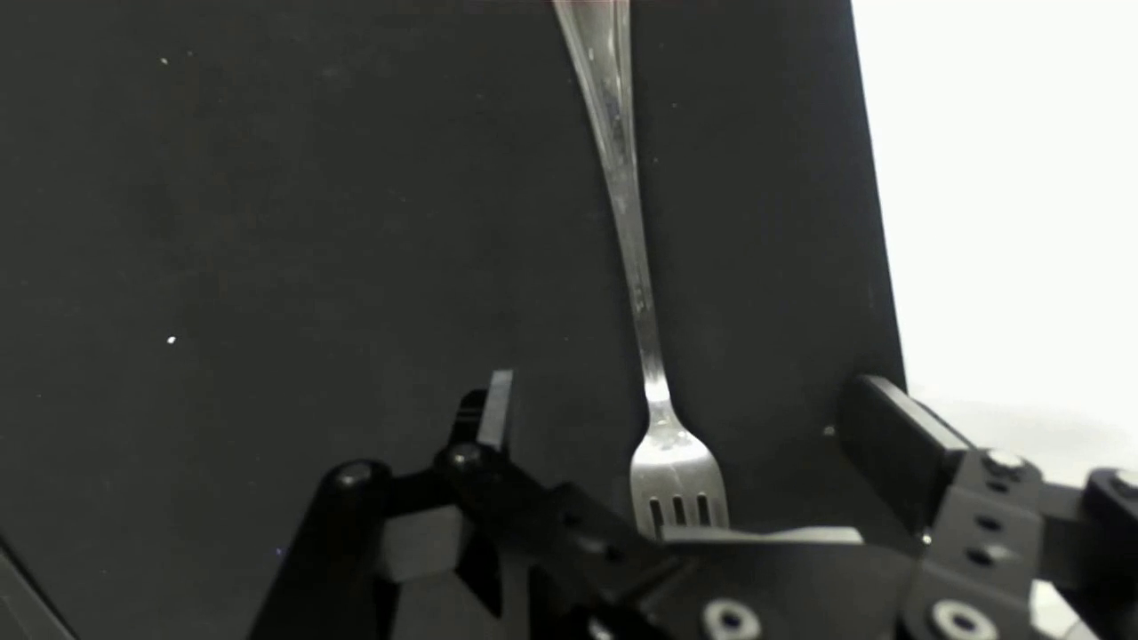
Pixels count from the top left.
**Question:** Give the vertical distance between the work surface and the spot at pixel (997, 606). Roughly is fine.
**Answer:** Relative to the work surface, the height of the spot at pixel (997, 606) is 10 cm.

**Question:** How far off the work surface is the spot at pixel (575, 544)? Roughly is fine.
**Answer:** Relative to the work surface, the height of the spot at pixel (575, 544) is 9 cm.

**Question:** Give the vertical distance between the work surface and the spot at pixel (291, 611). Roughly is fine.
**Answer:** Measured up from the work surface, the spot at pixel (291, 611) is at 10 cm.

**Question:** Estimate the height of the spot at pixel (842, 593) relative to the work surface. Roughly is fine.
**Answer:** Measured up from the work surface, the spot at pixel (842, 593) is at 9 cm.

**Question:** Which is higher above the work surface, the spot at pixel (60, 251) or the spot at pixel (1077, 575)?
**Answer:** The one that's higher is the spot at pixel (1077, 575).

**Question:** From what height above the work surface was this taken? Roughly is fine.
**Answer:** The lens's height over the work surface is 16 cm.

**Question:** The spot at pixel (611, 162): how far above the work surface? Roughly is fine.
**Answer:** The spot at pixel (611, 162) is 0 cm above the work surface.

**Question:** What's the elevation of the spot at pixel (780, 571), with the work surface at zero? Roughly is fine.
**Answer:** Relative to the work surface, the height of the spot at pixel (780, 571) is 9 cm.

